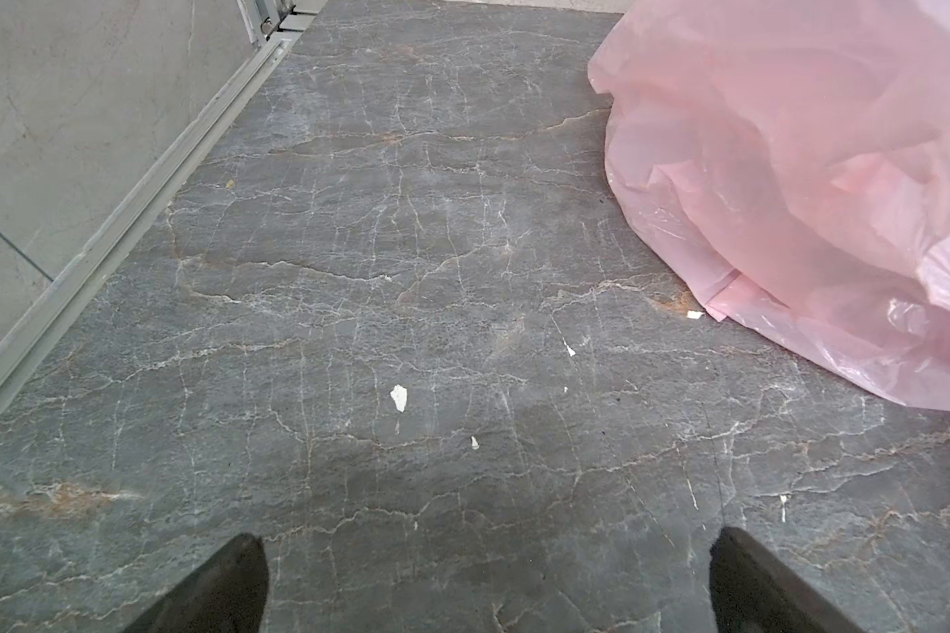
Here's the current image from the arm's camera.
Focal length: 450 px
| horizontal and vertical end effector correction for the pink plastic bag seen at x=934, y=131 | right: 0.101 m, then up: 0.076 m |
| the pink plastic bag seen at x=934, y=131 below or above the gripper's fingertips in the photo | above |
